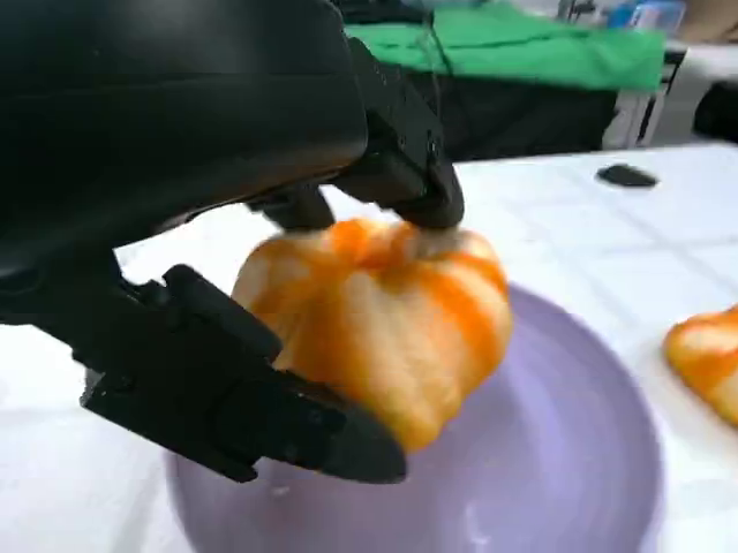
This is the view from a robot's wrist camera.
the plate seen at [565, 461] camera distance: 7.6 in
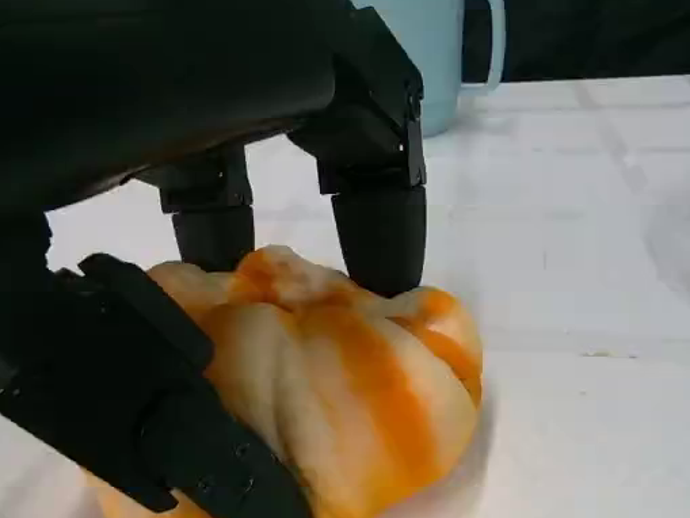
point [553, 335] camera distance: 7.0 in
